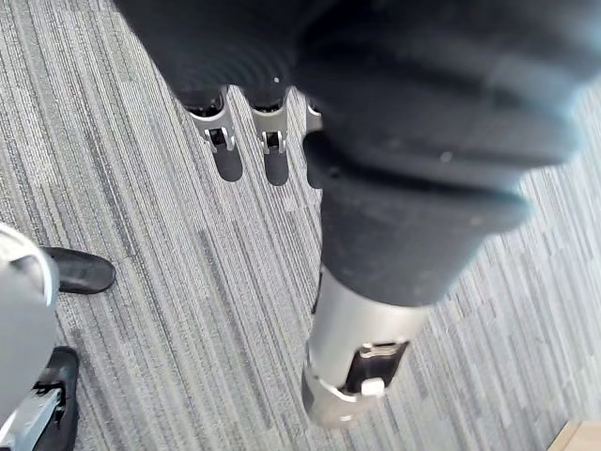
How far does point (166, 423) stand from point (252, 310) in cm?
23.9

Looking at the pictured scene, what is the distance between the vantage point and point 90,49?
51.6 centimetres

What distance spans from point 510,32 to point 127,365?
621mm

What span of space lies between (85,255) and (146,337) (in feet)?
0.569

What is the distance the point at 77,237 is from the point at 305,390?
529mm

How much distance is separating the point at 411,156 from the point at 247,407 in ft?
2.147

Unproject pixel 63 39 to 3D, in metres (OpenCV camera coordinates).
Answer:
(-0.435, -0.344, 0.498)

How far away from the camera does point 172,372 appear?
52.1 cm

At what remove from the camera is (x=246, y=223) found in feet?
2.012

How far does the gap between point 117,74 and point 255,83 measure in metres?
0.640

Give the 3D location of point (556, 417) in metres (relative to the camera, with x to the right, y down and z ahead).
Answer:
(0.942, 0.698, 1.076)

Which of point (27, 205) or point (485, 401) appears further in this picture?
point (485, 401)

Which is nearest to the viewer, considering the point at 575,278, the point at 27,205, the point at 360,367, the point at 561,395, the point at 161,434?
the point at 360,367

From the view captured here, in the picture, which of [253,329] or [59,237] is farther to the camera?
[253,329]

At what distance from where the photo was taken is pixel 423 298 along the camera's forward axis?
63 millimetres

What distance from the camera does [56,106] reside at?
485 mm

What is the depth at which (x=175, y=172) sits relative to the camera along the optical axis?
1.837ft

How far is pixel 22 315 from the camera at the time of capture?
7.89 inches

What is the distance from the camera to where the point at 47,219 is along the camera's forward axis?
1.524ft

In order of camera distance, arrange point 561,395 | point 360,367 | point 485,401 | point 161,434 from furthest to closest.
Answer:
point 561,395 > point 485,401 > point 161,434 > point 360,367

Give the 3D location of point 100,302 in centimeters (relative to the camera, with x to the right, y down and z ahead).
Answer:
(-35.4, 11.5, 48.5)

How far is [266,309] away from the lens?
2.011 feet

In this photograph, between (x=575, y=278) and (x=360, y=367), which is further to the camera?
(x=575, y=278)
